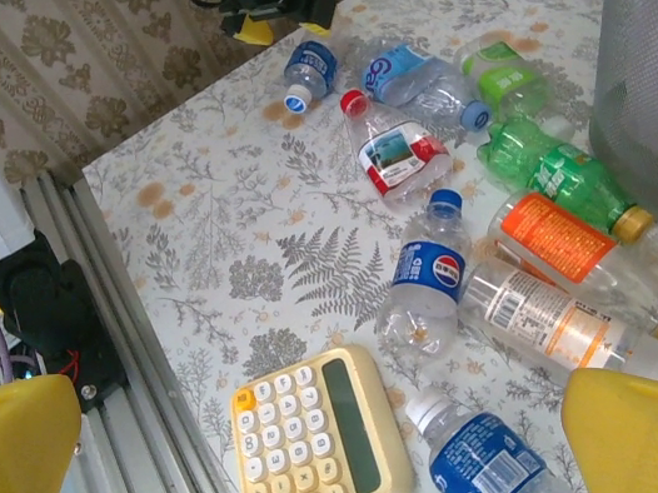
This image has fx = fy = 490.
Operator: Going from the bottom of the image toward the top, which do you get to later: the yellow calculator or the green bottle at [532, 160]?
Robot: the green bottle
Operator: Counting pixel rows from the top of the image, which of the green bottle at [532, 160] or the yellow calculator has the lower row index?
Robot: the green bottle
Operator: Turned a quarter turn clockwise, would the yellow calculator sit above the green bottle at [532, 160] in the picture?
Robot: yes
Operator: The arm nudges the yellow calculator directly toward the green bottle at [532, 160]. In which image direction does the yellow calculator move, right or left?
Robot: right
